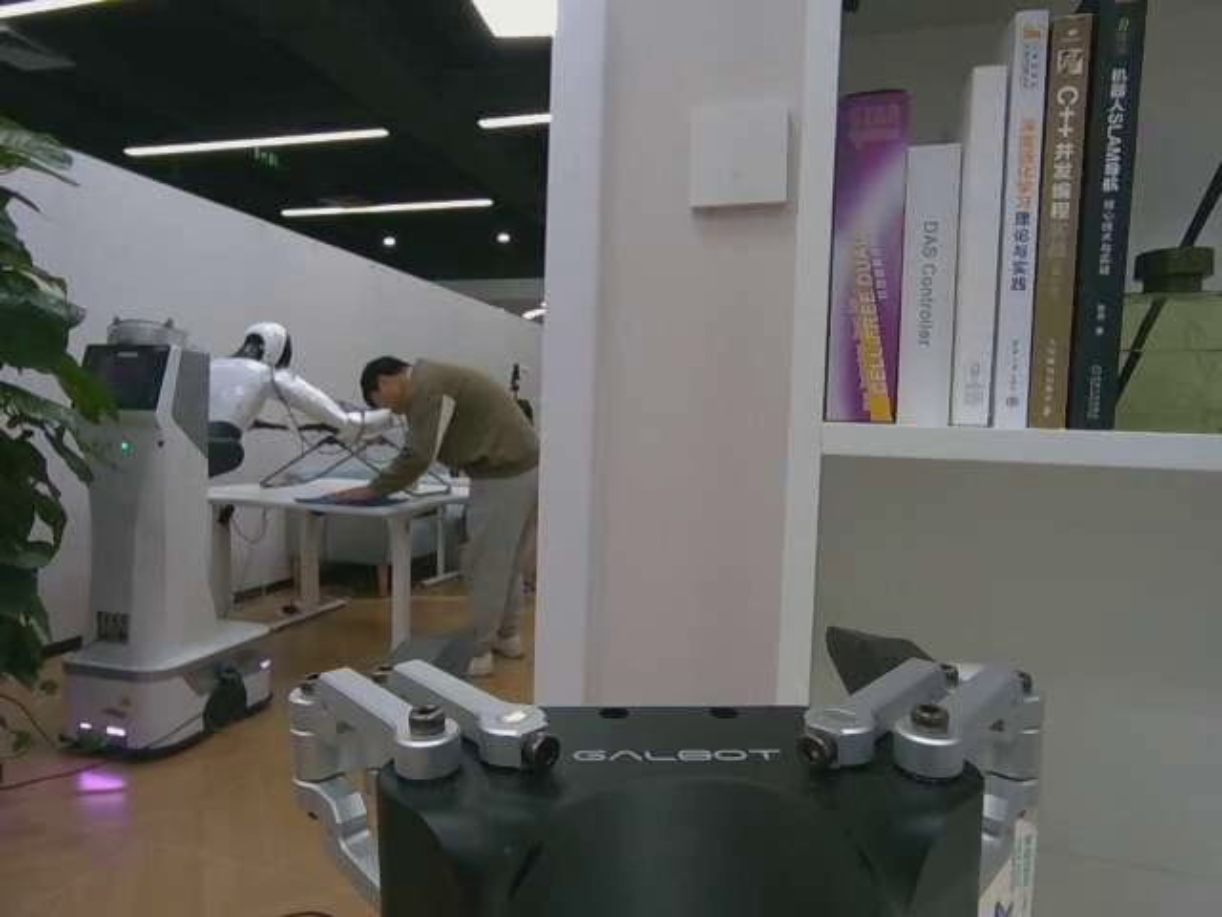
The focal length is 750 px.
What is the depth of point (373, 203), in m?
6.543
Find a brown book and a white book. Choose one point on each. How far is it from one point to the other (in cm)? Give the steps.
Brown book: at (1072, 29), depth: about 42.1 cm
White book: at (930, 209), depth: about 45.2 cm
Gap across the image: about 11.3 cm
Depth gap = 45.2 - 42.1 = 3.1 cm
Straight-line distance = sqrt(gap across the image^2 + depth gap^2) = sqrt(11.3^2 + 3.1^2) = 11.7 cm
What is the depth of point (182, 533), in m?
2.348
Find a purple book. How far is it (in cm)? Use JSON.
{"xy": [871, 132], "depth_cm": 46.0}
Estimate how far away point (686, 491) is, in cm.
69.6
